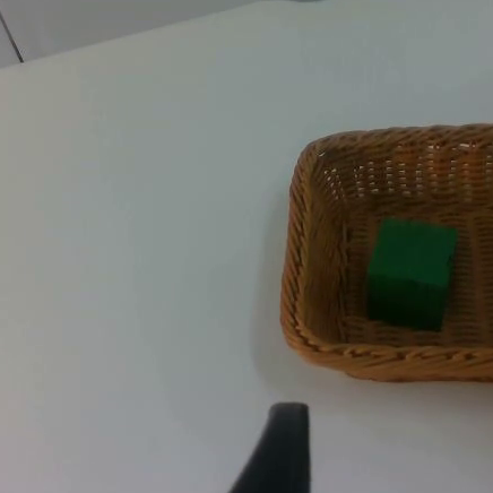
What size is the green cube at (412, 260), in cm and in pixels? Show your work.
True size ~ 6.8 cm
Endpoints: (399, 325), (420, 222)
Apparent size = sqrt((420 - 399)**2 + (325 - 222)**2) = 105 px
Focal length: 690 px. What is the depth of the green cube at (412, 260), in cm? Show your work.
Depth = focal length * true size / apparent size = 690 * 6.8 / 105 = 44.7 cm
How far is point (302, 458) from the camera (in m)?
0.10
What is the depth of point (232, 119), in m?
0.63
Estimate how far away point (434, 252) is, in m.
0.43
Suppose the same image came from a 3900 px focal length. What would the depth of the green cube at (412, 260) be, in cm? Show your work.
Depth = focal length * true size / apparent size = 3900 * 6.8 / 105 = 252.6 cm
